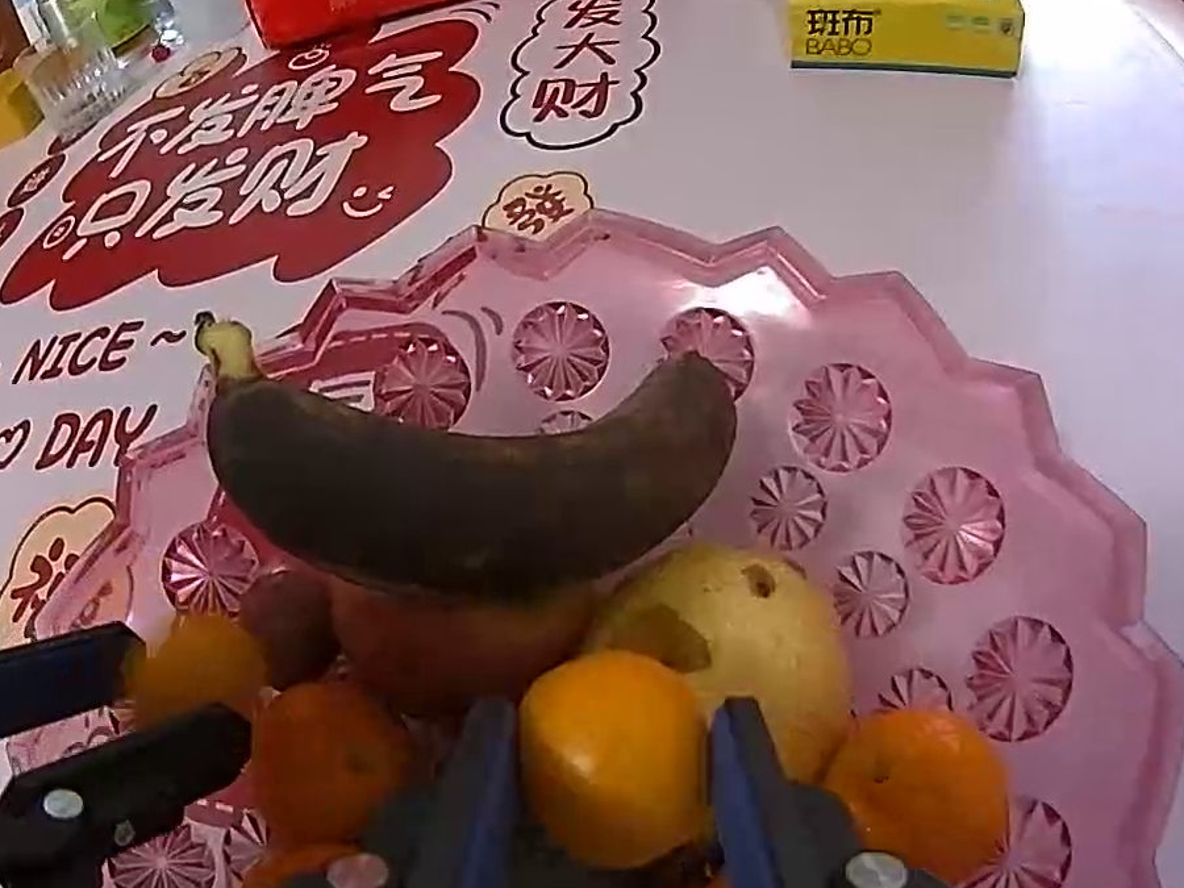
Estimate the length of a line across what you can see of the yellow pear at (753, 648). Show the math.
True size: about 5.6 cm
Opposite edges: (636, 578), (852, 707)
Apparent size = sqrt((852 - 636)^2 + (707 - 578)^2) = 252 px
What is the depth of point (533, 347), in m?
0.234
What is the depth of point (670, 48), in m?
0.408
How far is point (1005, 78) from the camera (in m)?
0.366
